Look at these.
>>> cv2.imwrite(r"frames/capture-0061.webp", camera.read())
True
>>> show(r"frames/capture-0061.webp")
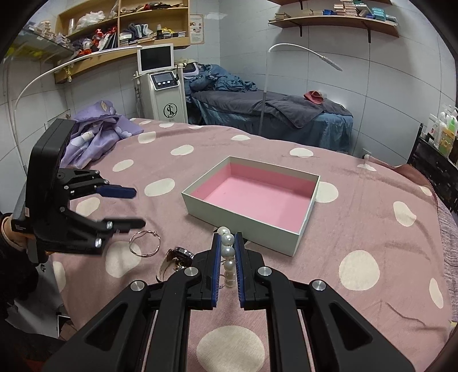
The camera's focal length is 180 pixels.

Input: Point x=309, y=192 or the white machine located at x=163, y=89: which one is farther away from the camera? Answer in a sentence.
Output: From the camera's viewpoint, the farther of point x=309, y=192 and the white machine located at x=163, y=89 is the white machine located at x=163, y=89.
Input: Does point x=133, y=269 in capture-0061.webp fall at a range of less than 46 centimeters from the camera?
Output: yes
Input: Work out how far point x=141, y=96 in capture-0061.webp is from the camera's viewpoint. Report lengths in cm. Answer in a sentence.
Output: Point x=141, y=96 in capture-0061.webp lies at roughly 129.8 centimeters from the camera.
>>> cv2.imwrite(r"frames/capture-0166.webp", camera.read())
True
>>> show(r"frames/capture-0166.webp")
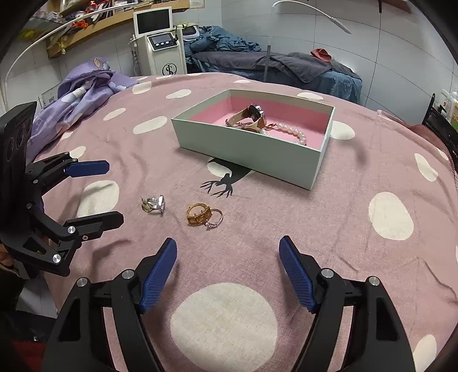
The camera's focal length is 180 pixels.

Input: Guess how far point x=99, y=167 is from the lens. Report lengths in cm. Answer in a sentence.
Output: The distance between the lens and point x=99, y=167 is 17.2 centimeters.
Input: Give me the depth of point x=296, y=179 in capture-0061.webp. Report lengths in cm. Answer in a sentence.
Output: The image puts point x=296, y=179 in capture-0061.webp at a depth of 32.0 centimeters.
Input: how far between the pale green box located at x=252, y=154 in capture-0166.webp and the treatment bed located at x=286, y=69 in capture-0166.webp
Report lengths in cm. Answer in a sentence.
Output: A straight line from the pale green box located at x=252, y=154 in capture-0166.webp to the treatment bed located at x=286, y=69 in capture-0166.webp would be 80.9 centimeters long.
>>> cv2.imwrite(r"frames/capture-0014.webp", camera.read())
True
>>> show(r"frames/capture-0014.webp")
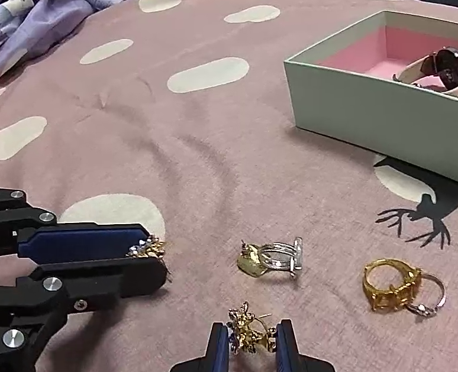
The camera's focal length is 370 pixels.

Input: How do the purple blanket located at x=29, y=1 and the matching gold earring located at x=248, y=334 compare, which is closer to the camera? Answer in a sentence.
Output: Between the matching gold earring located at x=248, y=334 and the purple blanket located at x=29, y=1, the nearer to the camera turns out to be the matching gold earring.
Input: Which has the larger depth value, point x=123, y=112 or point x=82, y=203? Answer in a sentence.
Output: In terms of distance to the camera, between point x=123, y=112 and point x=82, y=203 the larger belongs to point x=123, y=112.
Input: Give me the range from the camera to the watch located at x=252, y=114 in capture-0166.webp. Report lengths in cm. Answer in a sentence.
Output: In camera coordinates, the watch located at x=252, y=114 in capture-0166.webp has a depth of 26.6 centimeters.
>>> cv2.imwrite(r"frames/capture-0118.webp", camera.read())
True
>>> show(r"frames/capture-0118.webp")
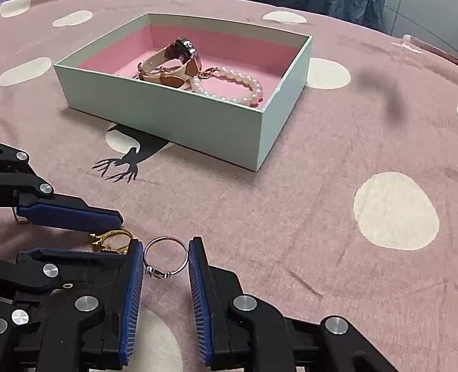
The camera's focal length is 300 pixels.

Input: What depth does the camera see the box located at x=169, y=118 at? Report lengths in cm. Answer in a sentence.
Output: The box located at x=169, y=118 has a depth from the camera of 21.0 centimeters.
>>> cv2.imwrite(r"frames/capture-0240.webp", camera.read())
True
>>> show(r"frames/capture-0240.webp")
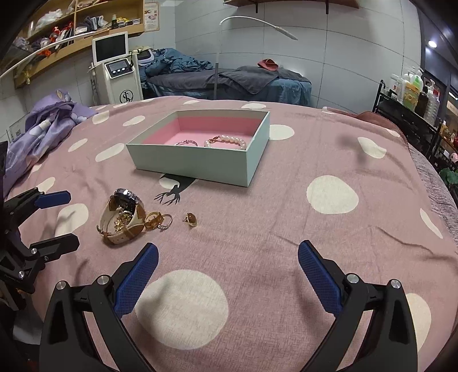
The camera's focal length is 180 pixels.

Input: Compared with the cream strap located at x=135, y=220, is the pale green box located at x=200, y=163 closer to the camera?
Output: no
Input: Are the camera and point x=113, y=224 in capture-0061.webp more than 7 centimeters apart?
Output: yes
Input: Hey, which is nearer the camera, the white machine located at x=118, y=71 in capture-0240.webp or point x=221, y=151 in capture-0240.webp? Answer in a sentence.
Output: In the comparison between the white machine located at x=118, y=71 in capture-0240.webp and point x=221, y=151 in capture-0240.webp, the closer to the camera is point x=221, y=151 in capture-0240.webp.
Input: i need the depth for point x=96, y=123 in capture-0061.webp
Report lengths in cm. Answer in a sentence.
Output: Point x=96, y=123 in capture-0061.webp is at a depth of 47.9 centimeters.
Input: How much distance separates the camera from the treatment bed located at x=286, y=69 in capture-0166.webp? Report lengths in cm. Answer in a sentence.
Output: The depth at the treatment bed located at x=286, y=69 in capture-0166.webp is 68.8 centimeters.
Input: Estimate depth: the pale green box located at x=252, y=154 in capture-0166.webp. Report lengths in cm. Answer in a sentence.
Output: From the look of it, the pale green box located at x=252, y=154 in capture-0166.webp is 18.7 centimeters from the camera.
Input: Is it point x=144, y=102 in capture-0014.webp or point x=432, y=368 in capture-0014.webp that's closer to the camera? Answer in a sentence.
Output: Of point x=144, y=102 in capture-0014.webp and point x=432, y=368 in capture-0014.webp, the one in front from the camera's view is point x=432, y=368 in capture-0014.webp.
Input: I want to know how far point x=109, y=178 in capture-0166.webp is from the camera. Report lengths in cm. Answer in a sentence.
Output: The distance between the lens and point x=109, y=178 in capture-0166.webp is 20.6 centimeters.
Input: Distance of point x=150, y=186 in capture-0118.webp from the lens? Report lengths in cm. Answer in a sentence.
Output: Looking through the camera, point x=150, y=186 in capture-0118.webp is about 19.6 centimeters away.
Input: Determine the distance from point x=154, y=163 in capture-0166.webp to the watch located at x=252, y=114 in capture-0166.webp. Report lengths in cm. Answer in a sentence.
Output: Point x=154, y=163 in capture-0166.webp and the watch located at x=252, y=114 in capture-0166.webp are 17.0 centimeters apart.
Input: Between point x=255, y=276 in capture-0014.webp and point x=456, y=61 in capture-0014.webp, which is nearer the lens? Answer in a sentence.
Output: Of point x=456, y=61 in capture-0014.webp and point x=255, y=276 in capture-0014.webp, the camera is closer to point x=255, y=276 in capture-0014.webp.
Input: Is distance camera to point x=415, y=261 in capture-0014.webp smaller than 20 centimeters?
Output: yes
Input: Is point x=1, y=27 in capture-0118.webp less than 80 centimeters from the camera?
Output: yes
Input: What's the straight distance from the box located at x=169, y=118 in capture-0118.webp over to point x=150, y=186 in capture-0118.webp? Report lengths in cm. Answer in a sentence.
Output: As the crow flies, the box located at x=169, y=118 in capture-0118.webp to point x=150, y=186 in capture-0118.webp is 5.1 centimeters.
